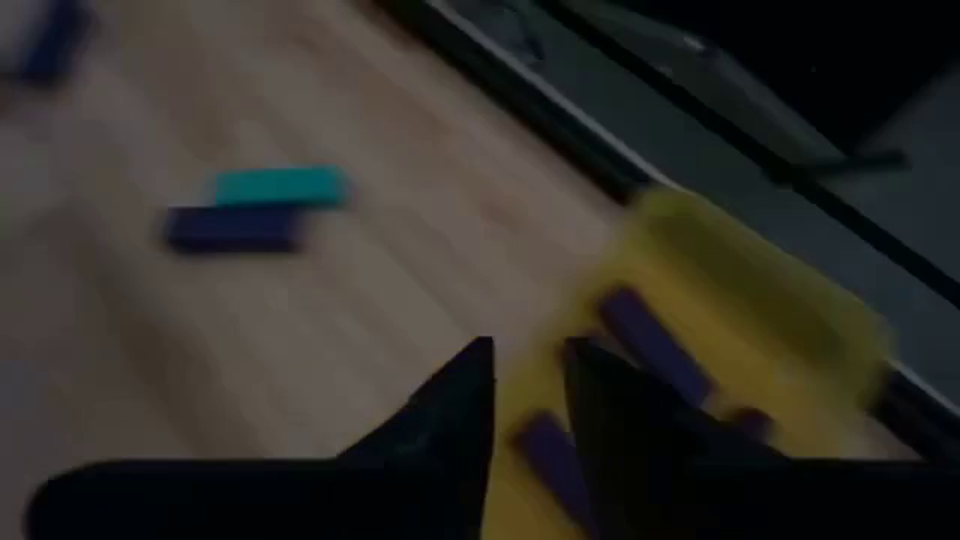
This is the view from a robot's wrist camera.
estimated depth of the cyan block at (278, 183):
0.293 m
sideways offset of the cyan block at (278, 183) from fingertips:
left by 0.136 m
